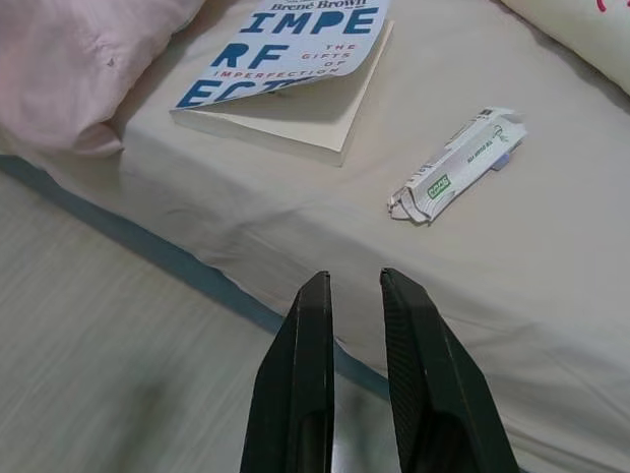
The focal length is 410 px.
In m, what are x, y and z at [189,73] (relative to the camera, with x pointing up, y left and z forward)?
(0.141, 0.109, 0.355)

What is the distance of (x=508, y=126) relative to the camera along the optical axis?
12.46 inches

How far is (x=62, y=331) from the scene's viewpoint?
76.4cm

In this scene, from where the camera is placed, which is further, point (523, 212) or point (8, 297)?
point (8, 297)

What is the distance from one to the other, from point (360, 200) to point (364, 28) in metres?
0.158

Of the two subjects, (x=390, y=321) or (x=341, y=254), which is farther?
(x=341, y=254)

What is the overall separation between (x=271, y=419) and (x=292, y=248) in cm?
23.7

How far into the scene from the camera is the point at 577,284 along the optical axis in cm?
26.3

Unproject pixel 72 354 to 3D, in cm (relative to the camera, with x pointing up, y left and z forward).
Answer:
(-21.1, 43.4, 74.0)

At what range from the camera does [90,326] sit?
76.5 cm

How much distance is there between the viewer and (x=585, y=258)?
10.71 inches

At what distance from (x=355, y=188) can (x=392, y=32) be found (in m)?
0.198

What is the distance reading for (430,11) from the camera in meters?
0.416

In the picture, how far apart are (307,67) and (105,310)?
0.659 meters

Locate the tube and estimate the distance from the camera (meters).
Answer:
(456, 165), 0.295 meters

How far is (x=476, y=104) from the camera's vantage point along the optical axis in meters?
0.345

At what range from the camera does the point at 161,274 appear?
2.635 feet

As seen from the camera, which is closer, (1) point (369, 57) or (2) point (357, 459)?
(1) point (369, 57)
